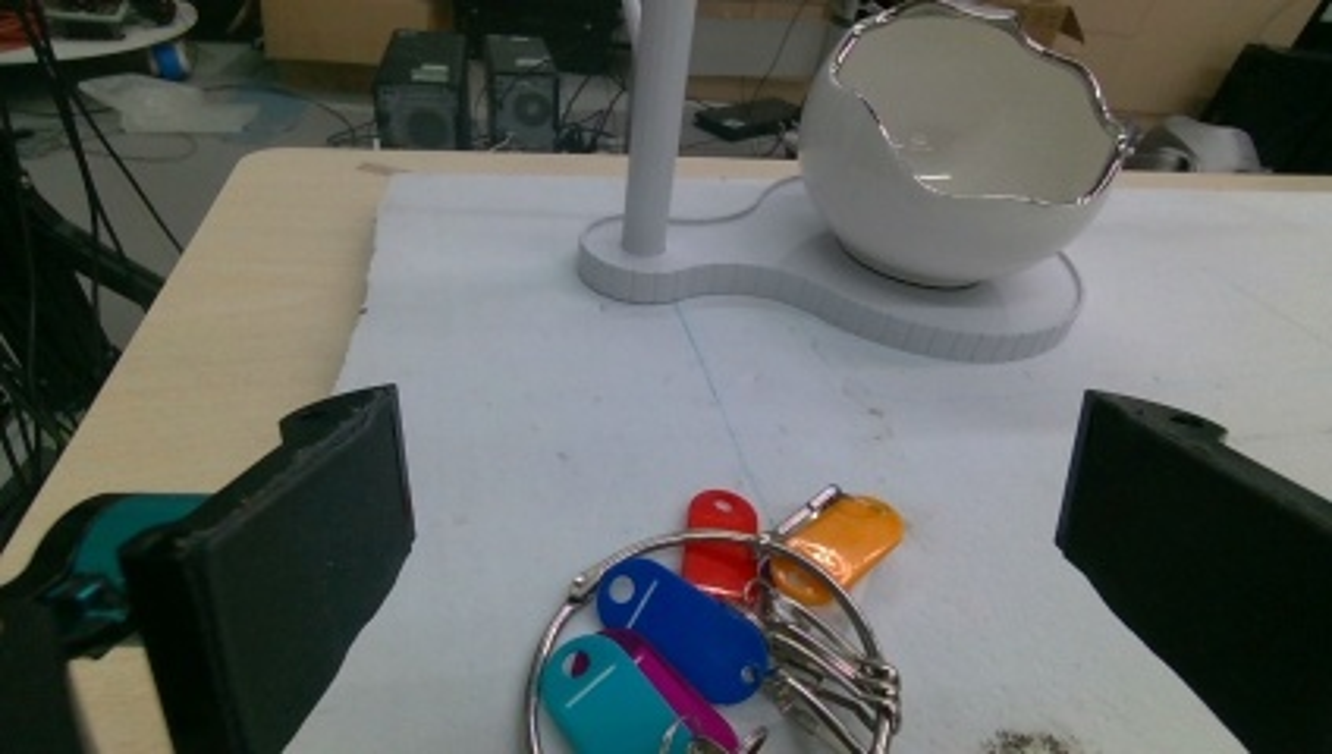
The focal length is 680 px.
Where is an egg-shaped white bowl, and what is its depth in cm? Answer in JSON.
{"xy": [962, 142], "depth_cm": 35.0}
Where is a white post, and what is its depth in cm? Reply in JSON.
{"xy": [655, 171], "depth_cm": 28.7}
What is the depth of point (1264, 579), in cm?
6.5
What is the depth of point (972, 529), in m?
0.225
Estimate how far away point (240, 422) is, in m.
0.248
